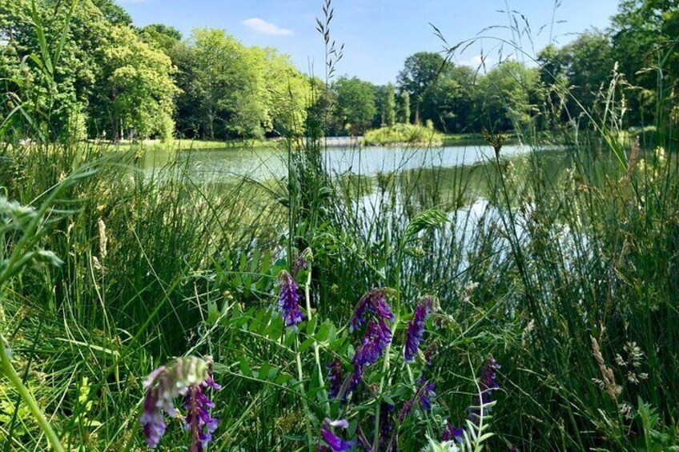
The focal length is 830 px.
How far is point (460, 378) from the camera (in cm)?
98.8
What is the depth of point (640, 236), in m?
0.982
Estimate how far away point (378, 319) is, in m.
0.770
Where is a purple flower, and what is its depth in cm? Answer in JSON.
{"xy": [175, 387], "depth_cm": 60.5}
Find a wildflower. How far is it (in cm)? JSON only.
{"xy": [371, 332], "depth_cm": 77.3}
